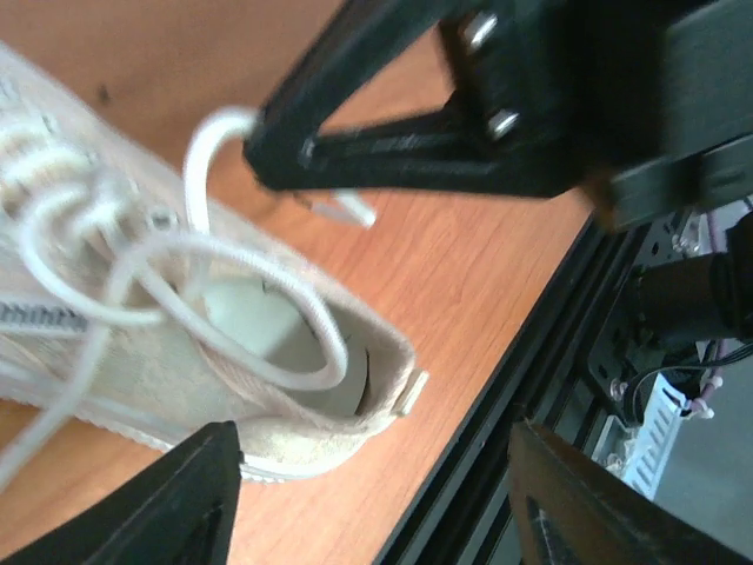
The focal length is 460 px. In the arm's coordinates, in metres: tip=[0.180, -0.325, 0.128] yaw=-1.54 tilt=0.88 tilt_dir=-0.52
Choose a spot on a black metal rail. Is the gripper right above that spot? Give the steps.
Black metal rail: pixel (554, 364)
Spot straight below the gripper: (281, 440)
Error right in the image ~ 0.216 m
Error up in the image ~ 0.040 m
Image right, in the arm's axes = (cos(yaw), sin(yaw)) = (cos(-1.54), sin(-1.54)) = (0.031, -1.000)
Image up, in the arm's axes = (-sin(yaw), cos(yaw)) = (1.000, 0.031)
Move = error right * image right + error up * image up = 0.216 * (0.031, -1.000) + 0.040 * (1.000, 0.031) = (0.047, -0.215) m
Goal = tip + move = (0.180, -0.325) + (0.047, -0.215) = (0.227, -0.540) m
Distance to move = sqrt(0.047**2 + (-0.215)**2) = 0.220 m
Lined up (within 0.02 m)? 0.220 >= 0.02, so no
